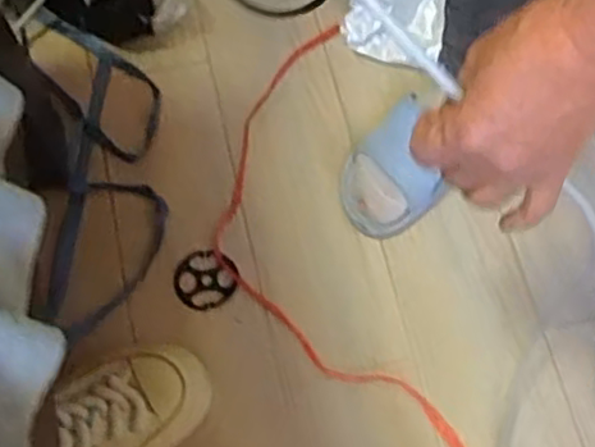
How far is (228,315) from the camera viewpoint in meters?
0.76

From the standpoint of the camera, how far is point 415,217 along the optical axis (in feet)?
2.55

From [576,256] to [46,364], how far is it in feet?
2.14

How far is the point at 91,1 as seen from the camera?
86.8 centimetres

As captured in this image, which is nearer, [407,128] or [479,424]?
[479,424]

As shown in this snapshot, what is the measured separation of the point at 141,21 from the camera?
853mm

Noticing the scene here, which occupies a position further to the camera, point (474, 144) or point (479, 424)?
point (479, 424)

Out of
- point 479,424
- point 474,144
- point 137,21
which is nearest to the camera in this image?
point 474,144

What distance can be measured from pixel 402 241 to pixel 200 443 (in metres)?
0.28

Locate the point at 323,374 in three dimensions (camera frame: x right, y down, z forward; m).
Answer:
(0.025, 0.147, 0.738)

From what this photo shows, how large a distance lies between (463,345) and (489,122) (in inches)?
15.75

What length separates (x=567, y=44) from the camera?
0.36 meters

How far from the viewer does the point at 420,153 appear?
16.77 inches

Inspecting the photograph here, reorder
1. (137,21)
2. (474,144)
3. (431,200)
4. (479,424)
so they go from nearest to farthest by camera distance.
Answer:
(474,144), (479,424), (431,200), (137,21)

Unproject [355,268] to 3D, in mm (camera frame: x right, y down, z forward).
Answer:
(59, 46, 774)

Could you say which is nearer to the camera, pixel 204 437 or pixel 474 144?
pixel 474 144

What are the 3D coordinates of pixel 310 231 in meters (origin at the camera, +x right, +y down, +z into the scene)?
(0.013, 0.008, 0.789)

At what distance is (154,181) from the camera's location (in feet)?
2.62

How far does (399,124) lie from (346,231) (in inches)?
4.82

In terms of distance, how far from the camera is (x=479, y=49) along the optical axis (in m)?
0.39

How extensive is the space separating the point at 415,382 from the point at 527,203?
0.34 metres

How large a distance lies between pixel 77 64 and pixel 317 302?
0.38 meters

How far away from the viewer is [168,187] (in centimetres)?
79.9
